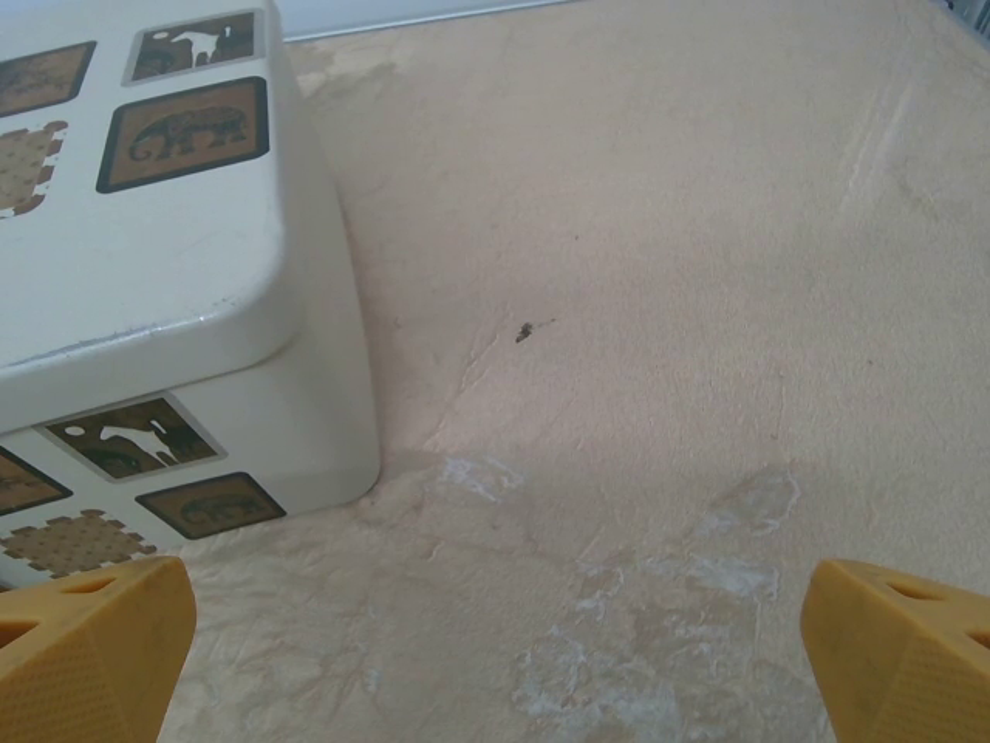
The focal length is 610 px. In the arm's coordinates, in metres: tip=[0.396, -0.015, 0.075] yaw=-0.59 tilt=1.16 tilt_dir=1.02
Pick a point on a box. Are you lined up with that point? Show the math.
Box: at (170, 265)
Where the gripper would land if lowered vertically: (523, 680)
Error right in the picture ≈ -0.060 m
Error up in the picture ≈ 0.056 m
Picture right, in the arm's axes = (cos(yaw), sin(yaw)) = (cos(-0.59), sin(-0.59)) = (0.831, -0.556)
Picture up, in the arm's axes = (-sin(yaw), cos(yaw)) = (0.556, 0.831)
Move = error right × picture right + error up × picture up = -0.060 × (0.831, -0.556) + 0.056 × (0.556, 0.831) = (-0.019, 0.080) m
Goal = tip + move = (0.396, -0.015) + (-0.019, 0.080) = (0.377, 0.065) m
Length of the move = √((-0.019)² + 0.080²) = 0.082 m
Lined up (within 0.02 m)? 0.082 ≥ 0.02, so no
